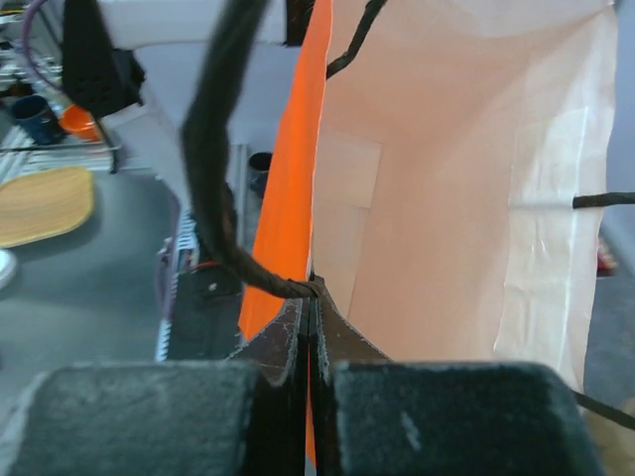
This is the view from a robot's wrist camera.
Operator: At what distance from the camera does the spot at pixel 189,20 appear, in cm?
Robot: 39.3 cm.
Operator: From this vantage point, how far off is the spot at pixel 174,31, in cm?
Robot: 39.8 cm.
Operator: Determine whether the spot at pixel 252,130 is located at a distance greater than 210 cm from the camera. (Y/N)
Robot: N.
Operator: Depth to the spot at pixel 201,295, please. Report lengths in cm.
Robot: 66.8 cm.
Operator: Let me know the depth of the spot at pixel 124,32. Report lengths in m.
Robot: 0.389 m.
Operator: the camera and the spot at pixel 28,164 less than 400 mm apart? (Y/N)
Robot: N.
